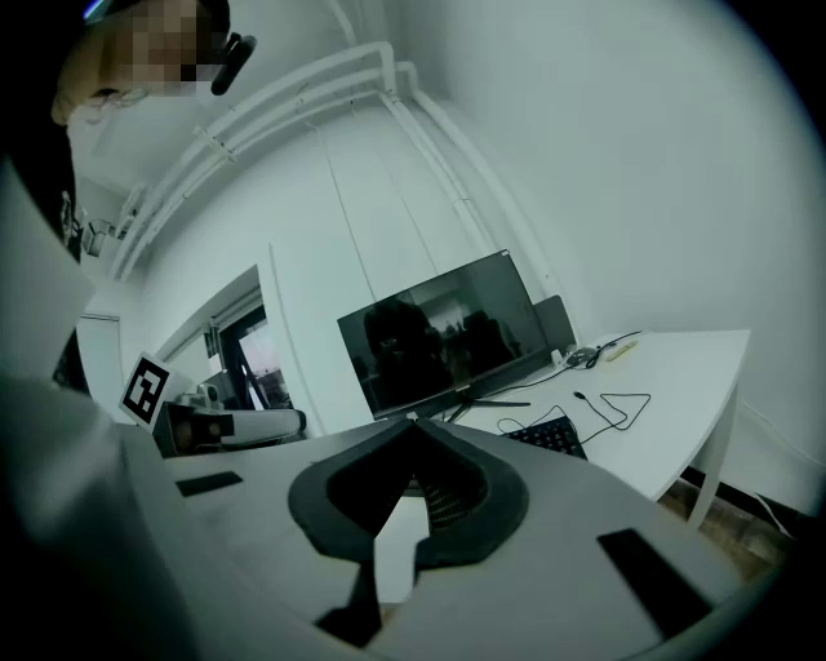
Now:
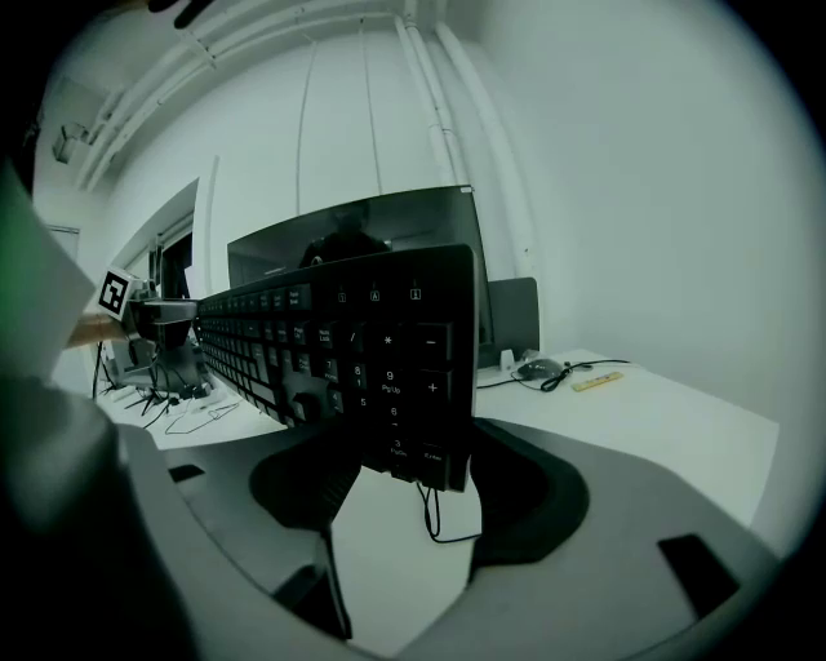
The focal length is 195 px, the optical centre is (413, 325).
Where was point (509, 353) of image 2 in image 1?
[556, 352]
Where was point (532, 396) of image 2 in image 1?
[580, 375]
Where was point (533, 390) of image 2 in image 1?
[581, 370]
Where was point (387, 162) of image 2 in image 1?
[427, 231]
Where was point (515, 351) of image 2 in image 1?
[560, 349]
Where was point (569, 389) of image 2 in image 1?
[604, 361]
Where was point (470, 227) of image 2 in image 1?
[513, 276]
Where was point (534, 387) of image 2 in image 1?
[582, 368]
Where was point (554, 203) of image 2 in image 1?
[556, 233]
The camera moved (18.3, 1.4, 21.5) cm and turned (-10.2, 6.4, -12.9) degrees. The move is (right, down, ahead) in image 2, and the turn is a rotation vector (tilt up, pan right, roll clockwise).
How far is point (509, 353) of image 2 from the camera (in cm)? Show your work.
Match in image 1: (556, 352)
Lens distortion: too large to triangulate
Depth by eye ≈ 52.0 cm
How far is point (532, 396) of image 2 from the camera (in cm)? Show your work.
Match in image 1: (580, 375)
Lens distortion: too large to triangulate
Depth by eye ≈ 36.8 cm
